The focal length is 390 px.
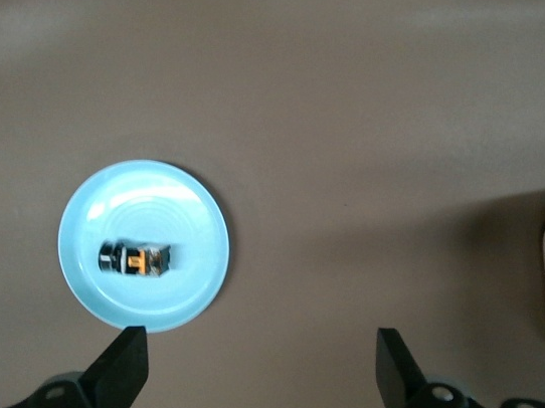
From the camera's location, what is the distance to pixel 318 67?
42.1 centimetres

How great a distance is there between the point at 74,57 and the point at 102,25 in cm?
4.6

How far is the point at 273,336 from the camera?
0.442 m

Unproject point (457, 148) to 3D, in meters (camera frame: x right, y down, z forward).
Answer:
(0.203, -0.061, 0.419)

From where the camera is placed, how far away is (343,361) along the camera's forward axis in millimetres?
440

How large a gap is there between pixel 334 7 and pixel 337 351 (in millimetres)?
381

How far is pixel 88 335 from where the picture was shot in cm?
45.2

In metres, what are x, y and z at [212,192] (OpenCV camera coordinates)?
(-0.066, -0.013, 0.436)

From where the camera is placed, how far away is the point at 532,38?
408mm

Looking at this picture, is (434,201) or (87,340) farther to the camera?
(87,340)

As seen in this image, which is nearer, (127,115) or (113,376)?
(113,376)

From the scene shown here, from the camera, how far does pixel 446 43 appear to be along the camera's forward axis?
41.3cm

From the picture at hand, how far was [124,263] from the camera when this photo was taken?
40.4 cm

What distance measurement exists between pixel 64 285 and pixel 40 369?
0.103 meters

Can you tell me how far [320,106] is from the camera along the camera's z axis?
42.3 cm

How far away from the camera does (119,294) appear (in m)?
0.442

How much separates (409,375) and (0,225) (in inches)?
18.99

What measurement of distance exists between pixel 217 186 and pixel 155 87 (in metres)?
0.128

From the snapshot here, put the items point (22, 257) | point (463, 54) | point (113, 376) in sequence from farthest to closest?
1. point (22, 257)
2. point (463, 54)
3. point (113, 376)

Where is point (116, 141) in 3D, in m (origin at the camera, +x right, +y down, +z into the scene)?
(-0.173, -0.070, 0.436)

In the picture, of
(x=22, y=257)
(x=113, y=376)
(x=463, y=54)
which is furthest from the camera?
(x=22, y=257)

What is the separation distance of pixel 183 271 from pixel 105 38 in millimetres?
270
